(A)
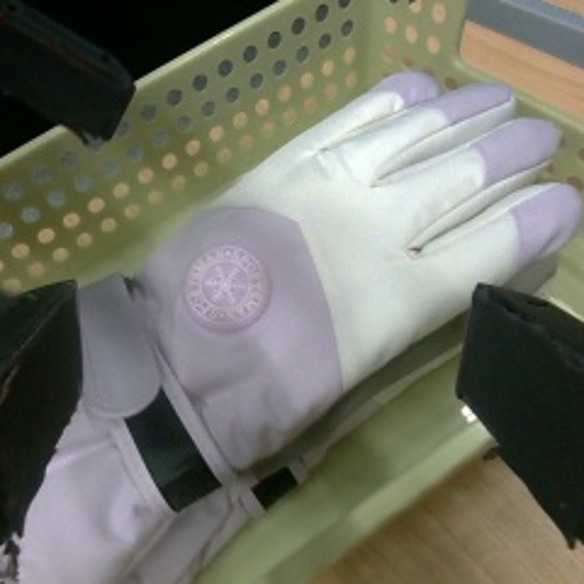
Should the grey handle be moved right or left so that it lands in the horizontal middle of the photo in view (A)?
left
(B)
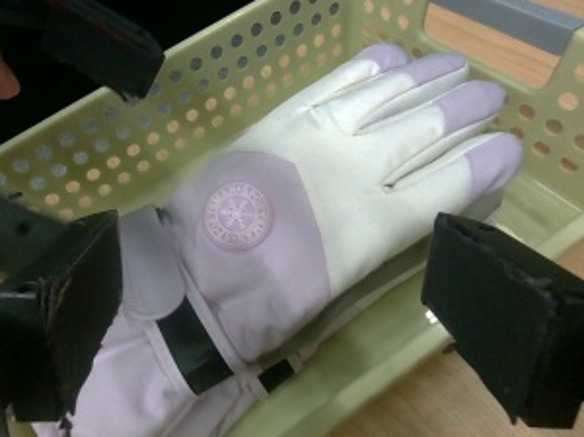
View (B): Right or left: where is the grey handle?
right
